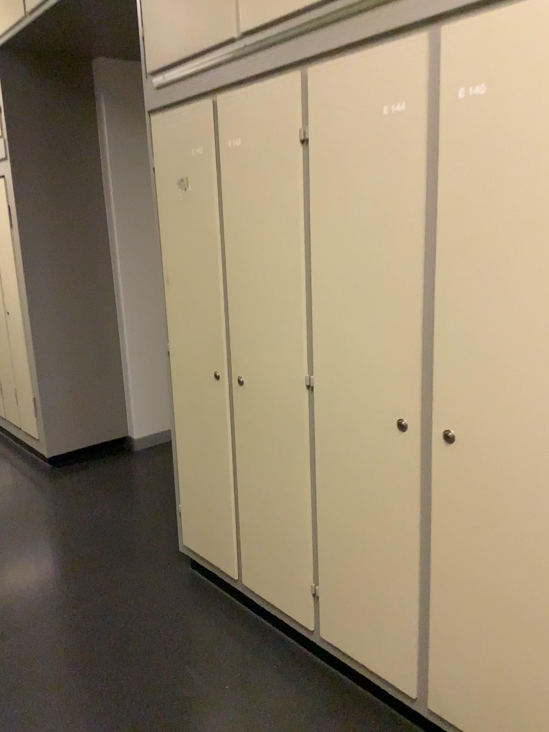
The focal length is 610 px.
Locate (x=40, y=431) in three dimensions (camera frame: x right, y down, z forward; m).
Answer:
(-1.44, 0.46, 3.75)

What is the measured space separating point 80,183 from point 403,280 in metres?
2.78

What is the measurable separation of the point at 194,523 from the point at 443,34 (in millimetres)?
1915

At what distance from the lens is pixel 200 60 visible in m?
1.92

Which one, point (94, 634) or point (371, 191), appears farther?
point (94, 634)

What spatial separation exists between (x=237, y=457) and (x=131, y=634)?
0.74m

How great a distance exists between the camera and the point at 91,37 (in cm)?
320

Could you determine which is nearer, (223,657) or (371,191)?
(371,191)

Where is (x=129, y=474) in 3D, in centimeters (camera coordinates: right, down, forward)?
(-86, 69, 361)

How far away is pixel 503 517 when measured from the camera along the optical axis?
4.48ft

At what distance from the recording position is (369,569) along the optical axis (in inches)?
68.1

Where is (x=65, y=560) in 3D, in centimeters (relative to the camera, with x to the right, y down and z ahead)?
(-91, 89, 268)

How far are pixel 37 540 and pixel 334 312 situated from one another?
2005mm

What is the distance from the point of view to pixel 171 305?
86.3 inches

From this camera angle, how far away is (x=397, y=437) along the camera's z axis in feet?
5.17

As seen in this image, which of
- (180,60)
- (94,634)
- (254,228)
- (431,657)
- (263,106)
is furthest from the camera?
(94,634)

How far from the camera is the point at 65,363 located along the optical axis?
3.76 metres

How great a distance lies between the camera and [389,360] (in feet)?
5.10

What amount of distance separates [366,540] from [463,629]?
34 centimetres

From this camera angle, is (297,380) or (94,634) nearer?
(297,380)

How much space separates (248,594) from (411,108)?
1.74m

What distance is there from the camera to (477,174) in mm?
1272

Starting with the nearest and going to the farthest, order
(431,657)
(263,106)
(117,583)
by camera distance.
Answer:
(431,657), (263,106), (117,583)
